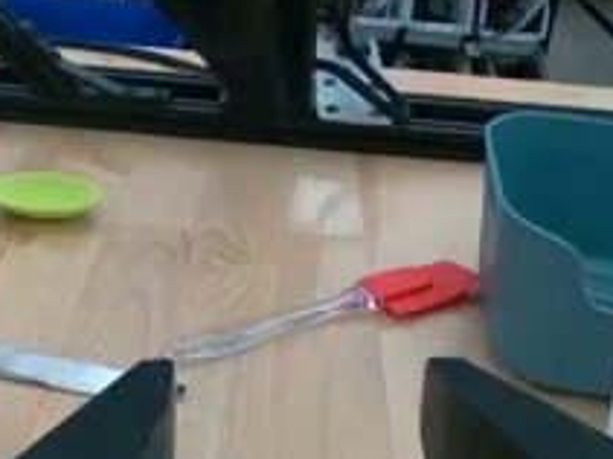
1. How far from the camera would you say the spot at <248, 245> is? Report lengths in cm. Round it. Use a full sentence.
The distance from the camera to the spot at <248, 245> is 50 centimeters.
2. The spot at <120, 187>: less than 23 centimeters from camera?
no
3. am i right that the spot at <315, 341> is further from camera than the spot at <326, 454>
yes
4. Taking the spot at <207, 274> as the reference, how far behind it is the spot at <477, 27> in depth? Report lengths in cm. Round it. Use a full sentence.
How much farther the spot at <477, 27> is than the spot at <207, 274> from the camera: 168 centimeters.
